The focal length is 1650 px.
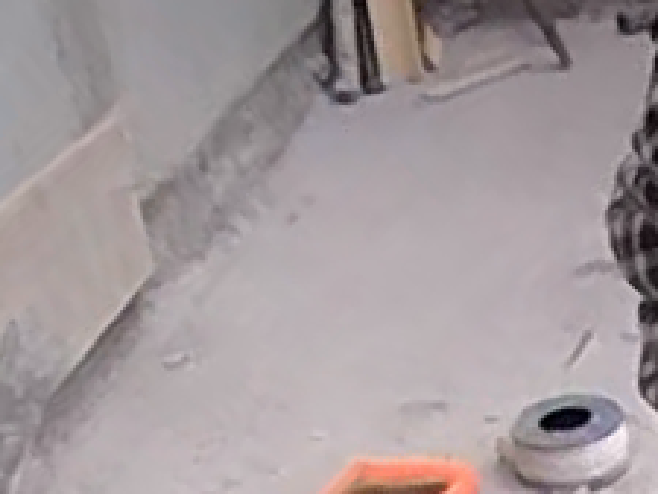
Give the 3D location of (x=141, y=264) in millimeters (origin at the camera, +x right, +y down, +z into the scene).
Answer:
(-173, 16, 1563)

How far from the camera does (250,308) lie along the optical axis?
5.486 feet

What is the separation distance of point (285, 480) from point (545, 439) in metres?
0.223

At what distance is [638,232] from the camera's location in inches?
16.07

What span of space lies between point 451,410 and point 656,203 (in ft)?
3.342

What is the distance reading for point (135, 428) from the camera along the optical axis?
1.480 metres

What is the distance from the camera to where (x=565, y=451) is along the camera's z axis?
1.204m

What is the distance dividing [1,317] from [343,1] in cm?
157.8

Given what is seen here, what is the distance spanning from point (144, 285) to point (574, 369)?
0.411 metres

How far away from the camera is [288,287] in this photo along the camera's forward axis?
173.2cm

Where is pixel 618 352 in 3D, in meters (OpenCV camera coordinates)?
(0.258, 0.094, 1.456)

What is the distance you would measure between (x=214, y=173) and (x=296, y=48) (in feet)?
2.104

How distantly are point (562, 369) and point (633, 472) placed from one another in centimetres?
27.4

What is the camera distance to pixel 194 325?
159.7 cm

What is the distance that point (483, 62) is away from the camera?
2632mm

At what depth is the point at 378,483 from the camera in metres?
1.211

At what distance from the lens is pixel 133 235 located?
60.65 inches

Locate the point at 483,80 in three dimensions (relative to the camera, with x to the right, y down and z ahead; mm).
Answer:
(243, -262, 2571)
